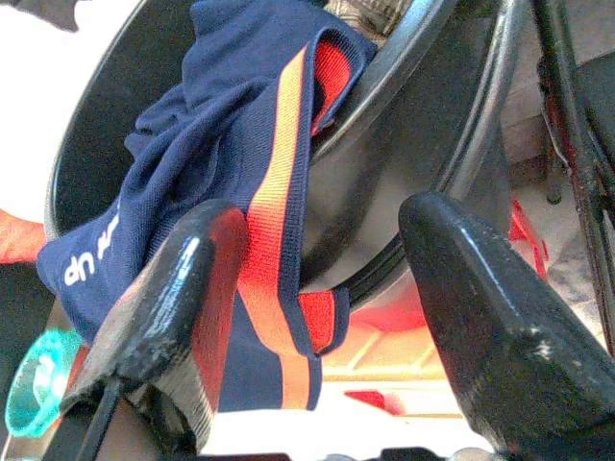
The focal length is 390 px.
Estimate how far the spot at pixel [478, 393] lies from the spot at pixel [329, 322] in the physical scene. [cm]
Answer: 6.1
The spot at pixel [6, 424] is how far from the spot at pixel [149, 276], in cm?
Answer: 129.2
I want to know how far the spot at pixel [329, 322] is from the camera. [cm]
Answer: 12.7
With the spot at pixel [149, 276] as zero, what's the depth of the spot at pixel [193, 143], in cm?
Answer: 7.6
What distance separates the spot at pixel [478, 393] from the camera, in cm?
Answer: 7.0
